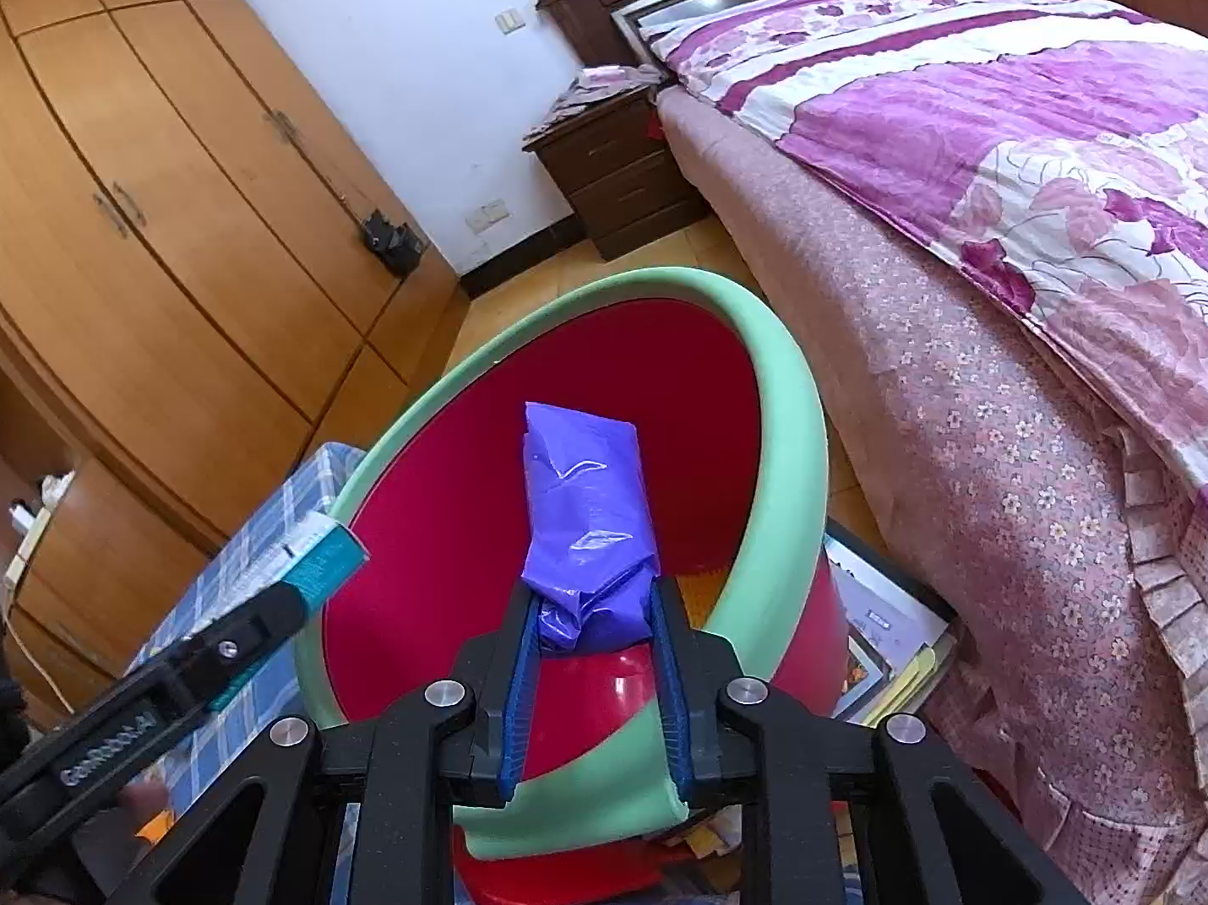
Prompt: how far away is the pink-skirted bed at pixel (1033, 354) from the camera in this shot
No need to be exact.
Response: Roughly 0.23 m.

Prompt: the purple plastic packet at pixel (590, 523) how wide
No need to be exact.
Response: Roughly 0.03 m.

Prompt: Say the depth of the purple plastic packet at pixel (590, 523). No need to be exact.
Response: Roughly 0.13 m.

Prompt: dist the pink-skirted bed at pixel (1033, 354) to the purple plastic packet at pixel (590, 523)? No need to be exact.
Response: Roughly 0.29 m.

